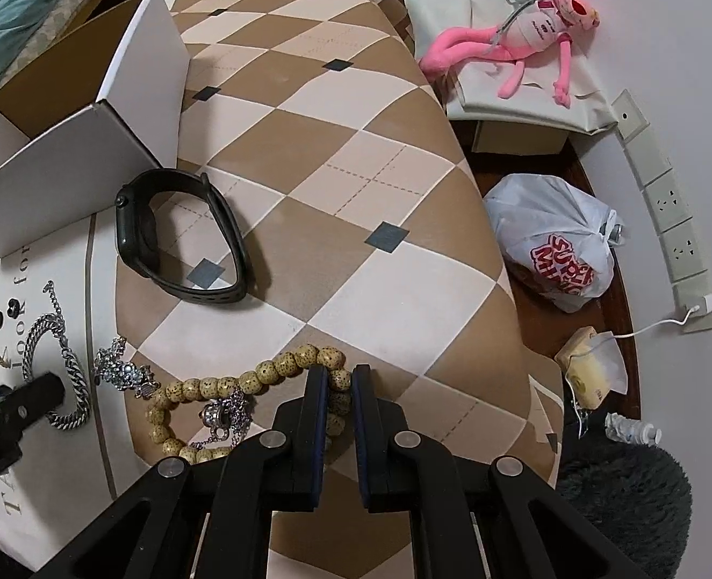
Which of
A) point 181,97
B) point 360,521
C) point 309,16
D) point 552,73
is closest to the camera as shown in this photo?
point 360,521

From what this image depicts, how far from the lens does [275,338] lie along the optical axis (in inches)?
5.25

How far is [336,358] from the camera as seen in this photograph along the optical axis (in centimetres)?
12.6

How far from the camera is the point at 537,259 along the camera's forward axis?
470 millimetres

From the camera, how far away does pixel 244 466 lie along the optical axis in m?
0.063

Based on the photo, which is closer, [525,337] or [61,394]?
[61,394]

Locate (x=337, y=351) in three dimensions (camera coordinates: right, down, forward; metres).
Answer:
(-0.007, 0.024, 0.128)

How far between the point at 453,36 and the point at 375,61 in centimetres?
49.3

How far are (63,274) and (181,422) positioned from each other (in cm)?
11.7

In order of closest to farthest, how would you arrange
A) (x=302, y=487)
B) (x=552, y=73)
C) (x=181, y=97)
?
(x=302, y=487)
(x=181, y=97)
(x=552, y=73)

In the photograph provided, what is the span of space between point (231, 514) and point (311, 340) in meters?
0.087

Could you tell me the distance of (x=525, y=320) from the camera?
583 mm

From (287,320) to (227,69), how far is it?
171 mm

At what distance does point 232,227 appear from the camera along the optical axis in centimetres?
12.7

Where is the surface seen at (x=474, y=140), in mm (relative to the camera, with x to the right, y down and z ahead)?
(230, -285, 563)

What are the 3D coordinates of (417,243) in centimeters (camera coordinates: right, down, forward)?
(2.6, -2.0, 13.9)

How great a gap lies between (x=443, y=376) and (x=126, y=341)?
0.146 metres

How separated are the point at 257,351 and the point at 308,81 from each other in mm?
152

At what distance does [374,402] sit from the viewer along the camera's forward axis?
93 mm

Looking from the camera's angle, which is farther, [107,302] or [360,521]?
[107,302]

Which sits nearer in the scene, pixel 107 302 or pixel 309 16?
pixel 107 302

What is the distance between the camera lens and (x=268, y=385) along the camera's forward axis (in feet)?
0.421

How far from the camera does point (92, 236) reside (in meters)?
0.143
